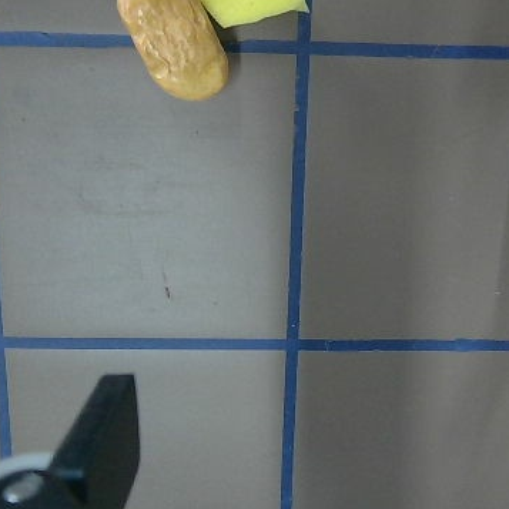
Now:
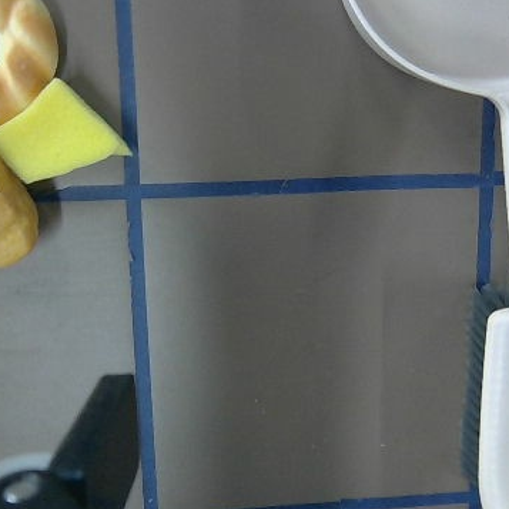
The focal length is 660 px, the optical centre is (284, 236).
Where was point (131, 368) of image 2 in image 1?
[288, 206]
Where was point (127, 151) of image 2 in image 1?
[306, 8]
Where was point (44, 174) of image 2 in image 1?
[239, 21]
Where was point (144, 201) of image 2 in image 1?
[312, 57]
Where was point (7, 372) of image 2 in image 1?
[184, 199]
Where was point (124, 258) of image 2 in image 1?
[291, 106]
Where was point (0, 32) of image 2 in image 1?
out of view
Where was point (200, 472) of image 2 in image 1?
[340, 300]
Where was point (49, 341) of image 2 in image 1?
[221, 175]
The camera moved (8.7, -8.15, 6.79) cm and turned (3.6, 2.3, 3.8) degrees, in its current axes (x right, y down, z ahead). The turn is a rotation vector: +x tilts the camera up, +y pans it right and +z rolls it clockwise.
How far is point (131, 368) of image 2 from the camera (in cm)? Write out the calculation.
Same point in image 1: (288, 206)
Lens distortion: small
Corrected for the turn = (288, 206) rotated by (-3.6, -2.3, -3.8) degrees = (261, 248)
Parallax in x = 261 - 131 = 130 px
Pixels from centre = 261 - 284 = -23 px
Depth = (focal length · move right - pixels from centre · move ahead) / parallax = (660 · 8.7 - (-23) · 6.79) / 130 = (5742 - (-156.17)) / 130 = 5898.17 / 130 = 45.4 cm
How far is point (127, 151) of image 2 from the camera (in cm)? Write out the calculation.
Same point in image 1: (306, 8)
Lens distortion: small
Corrected for the turn = (306, 8) rotated by (-3.6, -2.3, -3.8) degrees = (266, 53)
Parallax in x = 266 - 127 = 139 px
Pixels from centre = 266 - 284 = -18 px
Depth = (focal length · move right - pixels from centre · move ahead) / parallax = (660 · 8.7 - (-18) · 6.79) / 139 = (5742 - (-122.22)) / 139 = 5864.22 / 139 = 42.2 cm
